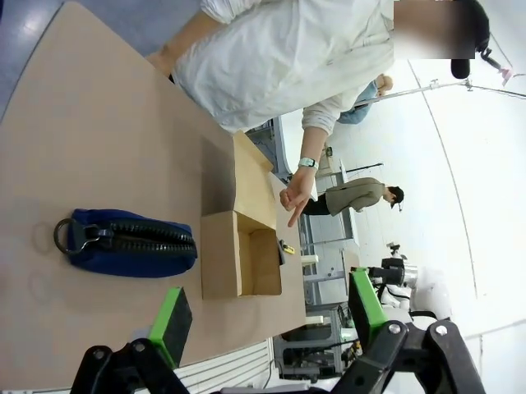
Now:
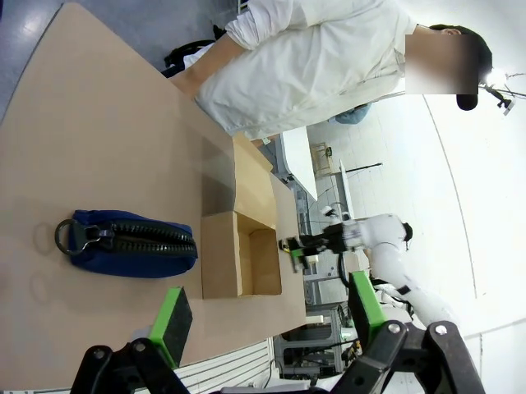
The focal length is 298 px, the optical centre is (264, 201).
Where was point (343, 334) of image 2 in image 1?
[343, 334]
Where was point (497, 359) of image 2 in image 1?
[497, 359]
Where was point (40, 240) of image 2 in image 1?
[39, 240]
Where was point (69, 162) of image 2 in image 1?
[68, 161]
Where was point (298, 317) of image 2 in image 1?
[298, 317]
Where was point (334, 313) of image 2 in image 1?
[334, 313]
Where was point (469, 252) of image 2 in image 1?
[469, 252]
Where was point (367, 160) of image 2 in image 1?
[368, 160]
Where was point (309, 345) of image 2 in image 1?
[309, 345]
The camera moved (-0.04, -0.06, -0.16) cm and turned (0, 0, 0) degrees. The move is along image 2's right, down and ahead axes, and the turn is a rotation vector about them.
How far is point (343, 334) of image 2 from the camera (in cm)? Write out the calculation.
Match in image 1: (343, 334)
Lens distortion: too large to triangulate
Depth by eye ≈ 239.1 cm
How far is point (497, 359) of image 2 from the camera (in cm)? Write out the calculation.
Match in image 1: (497, 359)
Lens distortion: too large to triangulate
Depth by eye ≈ 274.4 cm
